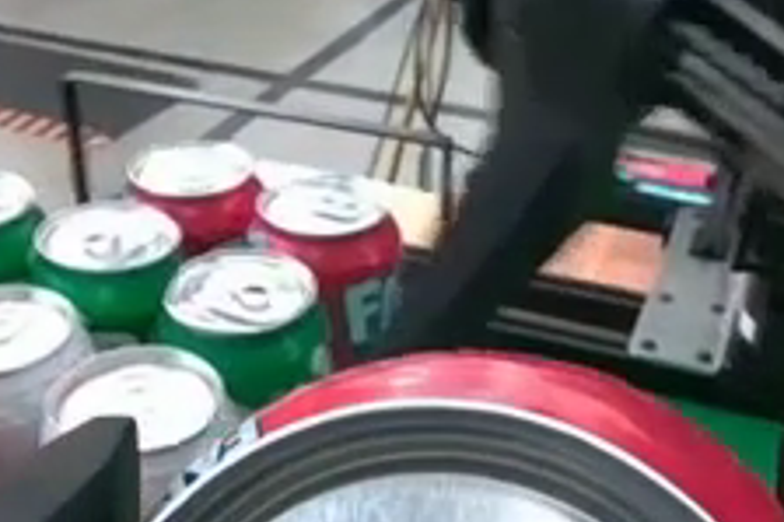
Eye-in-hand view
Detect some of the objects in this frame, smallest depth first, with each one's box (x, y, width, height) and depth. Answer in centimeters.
silver soda can: [46, 347, 192, 171]; 35.5 cm
green soda can: [154, 249, 175, 161]; 39.7 cm
green soda can: [28, 200, 154, 140]; 42.8 cm

